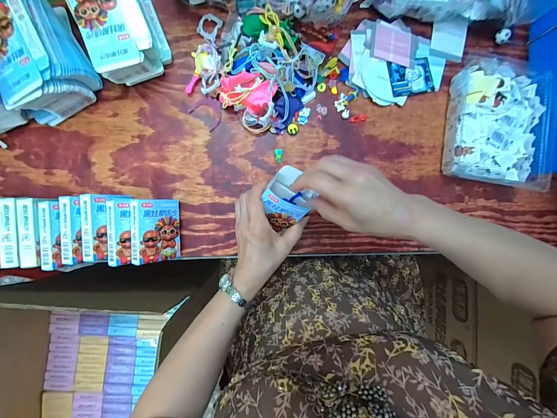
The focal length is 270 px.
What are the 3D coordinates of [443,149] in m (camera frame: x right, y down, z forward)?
(0.302, -0.109, 0.493)

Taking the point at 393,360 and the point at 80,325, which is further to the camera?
the point at 80,325

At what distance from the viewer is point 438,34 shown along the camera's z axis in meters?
0.50

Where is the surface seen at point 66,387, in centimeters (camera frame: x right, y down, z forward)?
(-50.3, 42.4, 63.9)

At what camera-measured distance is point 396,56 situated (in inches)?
18.86

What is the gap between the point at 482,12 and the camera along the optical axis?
1.560 feet

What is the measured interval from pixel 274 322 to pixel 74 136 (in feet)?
1.40

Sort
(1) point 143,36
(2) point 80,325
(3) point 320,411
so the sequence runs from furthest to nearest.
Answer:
(2) point 80,325, (1) point 143,36, (3) point 320,411

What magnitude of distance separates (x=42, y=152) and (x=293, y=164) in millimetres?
400

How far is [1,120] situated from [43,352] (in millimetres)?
535

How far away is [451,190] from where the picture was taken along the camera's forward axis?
49.6 cm

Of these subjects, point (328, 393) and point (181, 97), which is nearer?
point (328, 393)

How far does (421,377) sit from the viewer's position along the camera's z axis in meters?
0.21

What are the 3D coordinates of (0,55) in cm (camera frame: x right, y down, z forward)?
(-36.7, -20.3, 35.7)

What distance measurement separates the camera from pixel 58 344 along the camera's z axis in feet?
2.11

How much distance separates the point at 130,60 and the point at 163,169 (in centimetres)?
16.1

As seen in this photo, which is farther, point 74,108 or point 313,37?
point 313,37

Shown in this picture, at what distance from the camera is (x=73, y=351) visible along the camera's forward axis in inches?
25.40

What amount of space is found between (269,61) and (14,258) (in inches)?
17.88

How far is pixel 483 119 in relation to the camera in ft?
1.52

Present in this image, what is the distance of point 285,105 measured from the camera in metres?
0.45

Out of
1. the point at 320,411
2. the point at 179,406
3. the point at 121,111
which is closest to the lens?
the point at 320,411

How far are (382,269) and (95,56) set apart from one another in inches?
22.18
